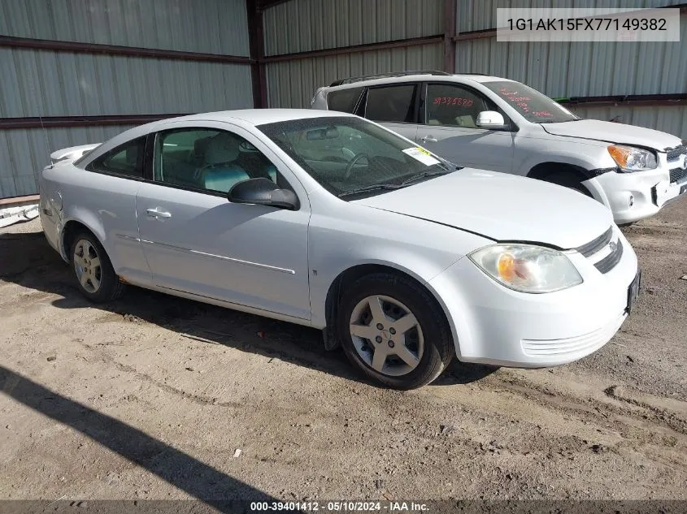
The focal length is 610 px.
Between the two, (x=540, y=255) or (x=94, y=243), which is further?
(x=94, y=243)

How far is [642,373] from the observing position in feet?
11.8

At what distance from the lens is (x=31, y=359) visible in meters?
4.22

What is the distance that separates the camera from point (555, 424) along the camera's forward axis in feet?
10.3

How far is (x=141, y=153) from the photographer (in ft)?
15.2

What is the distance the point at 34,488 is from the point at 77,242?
2667 millimetres

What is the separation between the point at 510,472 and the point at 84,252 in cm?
386

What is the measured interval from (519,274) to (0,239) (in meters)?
7.17

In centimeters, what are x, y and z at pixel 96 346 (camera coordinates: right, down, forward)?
(-177, 64, 438)

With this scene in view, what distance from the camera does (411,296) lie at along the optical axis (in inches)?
128

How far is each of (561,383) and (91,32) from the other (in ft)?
35.8

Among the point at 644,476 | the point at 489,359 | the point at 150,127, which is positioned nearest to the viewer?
the point at 644,476

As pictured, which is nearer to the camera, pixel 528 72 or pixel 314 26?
pixel 528 72

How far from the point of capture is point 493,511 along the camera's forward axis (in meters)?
2.53

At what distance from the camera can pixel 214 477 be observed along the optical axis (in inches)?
112

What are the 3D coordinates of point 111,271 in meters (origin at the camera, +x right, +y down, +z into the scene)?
(-1.88, 0.12, 4.95)

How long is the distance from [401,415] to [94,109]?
1029 centimetres

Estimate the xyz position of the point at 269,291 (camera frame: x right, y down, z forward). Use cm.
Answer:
(-47, 22, 388)

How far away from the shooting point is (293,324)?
457 cm

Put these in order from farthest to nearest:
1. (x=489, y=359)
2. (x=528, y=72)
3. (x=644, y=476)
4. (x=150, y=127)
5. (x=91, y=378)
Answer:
(x=528, y=72) > (x=150, y=127) > (x=91, y=378) > (x=489, y=359) > (x=644, y=476)

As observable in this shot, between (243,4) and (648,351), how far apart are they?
515 inches

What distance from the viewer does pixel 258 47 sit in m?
14.8

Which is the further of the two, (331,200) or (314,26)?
(314,26)
